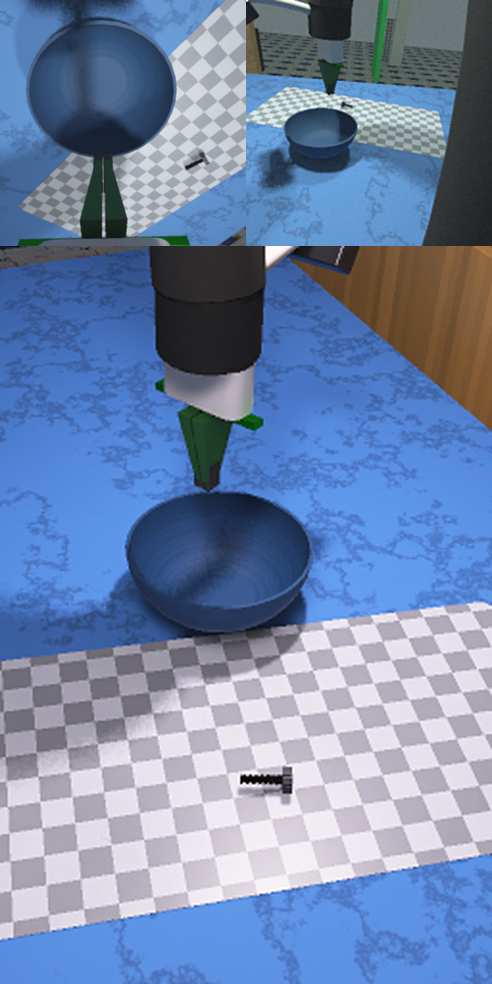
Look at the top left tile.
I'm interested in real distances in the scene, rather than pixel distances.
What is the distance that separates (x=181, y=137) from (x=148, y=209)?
177mm

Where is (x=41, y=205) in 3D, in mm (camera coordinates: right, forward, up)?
(-155, 400, -155)

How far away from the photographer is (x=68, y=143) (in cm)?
26.4

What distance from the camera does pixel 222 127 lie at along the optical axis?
0.34 meters

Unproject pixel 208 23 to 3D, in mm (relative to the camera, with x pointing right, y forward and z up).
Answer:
(97, 256, 115)

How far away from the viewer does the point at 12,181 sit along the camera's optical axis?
1.189ft

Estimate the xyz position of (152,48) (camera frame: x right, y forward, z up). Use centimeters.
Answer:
(2.9, 21.8, 7.5)

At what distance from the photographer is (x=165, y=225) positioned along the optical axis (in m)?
0.47

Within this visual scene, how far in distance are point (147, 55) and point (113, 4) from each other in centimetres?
6.6

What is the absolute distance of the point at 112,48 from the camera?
252mm

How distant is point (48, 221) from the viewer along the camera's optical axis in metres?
0.43

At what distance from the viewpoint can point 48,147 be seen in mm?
330

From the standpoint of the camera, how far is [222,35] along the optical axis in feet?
0.87

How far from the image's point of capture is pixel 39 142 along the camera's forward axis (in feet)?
1.06
